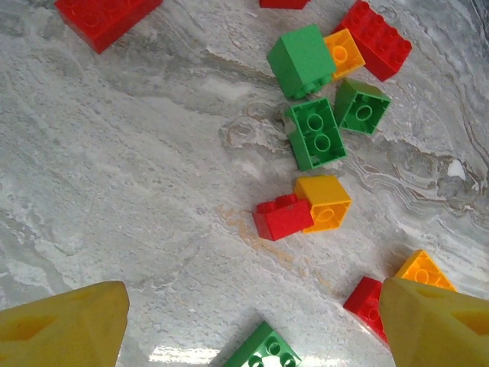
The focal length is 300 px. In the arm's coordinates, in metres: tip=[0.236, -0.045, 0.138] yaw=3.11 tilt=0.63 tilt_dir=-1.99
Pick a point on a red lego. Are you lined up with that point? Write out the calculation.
Red lego: pixel (279, 218)
Going straight down, the gripper lands at: (205, 255)
Gap right in the picture: about 0.044 m
Gap up in the picture: about 0.026 m
Picture right, in the arm's axes = (cos(yaw), sin(yaw)) = (cos(3.11), sin(3.11)) = (-1.000, 0.032)
Picture up, in the arm's axes = (-sin(yaw), cos(yaw)) = (-0.032, -1.000)
Move = gap right * picture right + gap up * picture up = 0.044 * (-1.000, 0.032) + 0.026 * (-0.032, -1.000) = (-0.045, -0.025) m
Target = tip + move = (0.236, -0.045) + (-0.045, -0.025) = (0.191, -0.070) m
Length of the move = sqrt((-0.045)^2 + (-0.025)^2) = 0.051 m
Lined up (within 0.02 m)? 0.051 >= 0.02, so no
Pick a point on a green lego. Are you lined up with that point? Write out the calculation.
Green lego: pixel (299, 59)
Going straight down, the gripper lands at: (205, 255)
Gap right in the picture: about 0.060 m
Gap up in the picture: about 0.139 m
Picture right, in the arm's axes = (cos(yaw), sin(yaw)) = (cos(3.11), sin(3.11)) = (-1.000, 0.032)
Picture up, in the arm's axes = (-sin(yaw), cos(yaw)) = (-0.032, -1.000)
Move = gap right * picture right + gap up * picture up = 0.060 * (-1.000, 0.032) + 0.139 * (-0.032, -1.000) = (-0.064, -0.137) m
Target = tip + move = (0.236, -0.045) + (-0.064, -0.137) = (0.172, -0.182) m
Length of the move = sqrt((-0.064)^2 + (-0.137)^2) = 0.151 m
Lined up (within 0.02 m)? 0.151 >= 0.02, so no
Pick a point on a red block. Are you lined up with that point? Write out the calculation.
Red block: pixel (384, 50)
Going straight down, the gripper lands at: (205, 255)
Gap right in the picture: about 0.142 m
Gap up in the picture: about 0.167 m
Picture right, in the arm's axes = (cos(yaw), sin(yaw)) = (cos(3.11), sin(3.11)) = (-1.000, 0.032)
Picture up, in the arm's axes = (-sin(yaw), cos(yaw)) = (-0.032, -1.000)
Move = gap right * picture right + gap up * picture up = 0.142 * (-1.000, 0.032) + 0.167 * (-0.032, -1.000) = (-0.147, -0.162) m
Target = tip + move = (0.236, -0.045) + (-0.147, -0.162) = (0.089, -0.207) m
Length of the move = sqrt((-0.147)^2 + (-0.162)^2) = 0.219 m
Lined up (within 0.02 m)? 0.219 >= 0.02, so no
